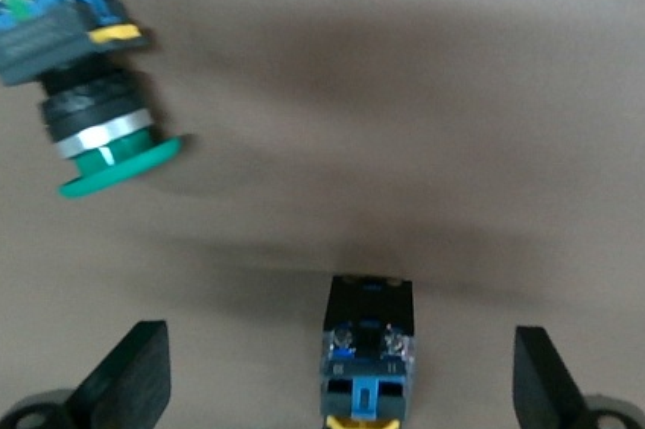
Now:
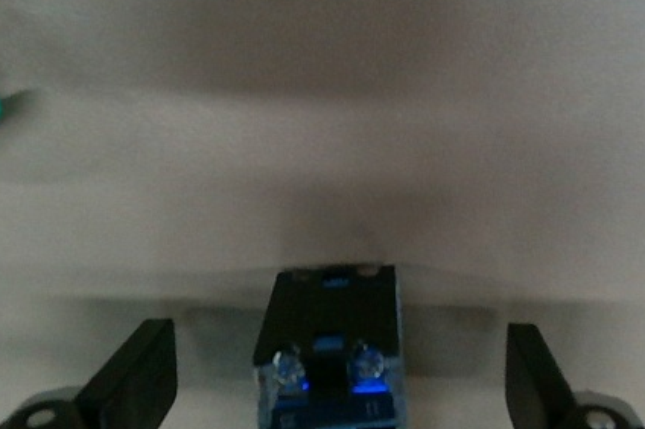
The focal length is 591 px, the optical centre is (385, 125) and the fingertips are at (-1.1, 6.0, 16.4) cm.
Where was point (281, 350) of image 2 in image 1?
[339, 324]
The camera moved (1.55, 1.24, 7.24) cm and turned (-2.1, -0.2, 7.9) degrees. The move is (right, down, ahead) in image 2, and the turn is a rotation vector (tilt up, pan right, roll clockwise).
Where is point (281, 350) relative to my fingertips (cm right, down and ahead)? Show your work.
Same point in image 1: (339, 324)
Lens distortion: small
With the camera's turn undone = (339, 324) rotated by (2.1, 0.2, -7.9) degrees = (368, 304)
Parallax in x = 368 - 281 = 87 px
Pixels from centre = 368 - 385 = -17 px
Depth = (focal length · move right - pixels from centre · move ahead) / parallax = (591 · 1.55 - (-17) · 7.24) / 87 = (916.05 - (-123.08)) / 87 = 1039.13 / 87 = 11.9 cm
Right of the camera = (x - centre x) · depth / focal length = (281 - 385) · 11.9 / 591 = -2.1 cm
Down from the camera = (y - centre y) · depth / focal length = (350 - 125) · 11.9 / 591 = 4.5 cm
From the fingertips = (right, down, depth) - fingertips = (-2.1, 4.5, 11.9) - (-1.1, 6.0, 16.4) = (-1.0, -1.5, -4.5) cm
Between the fingers? no
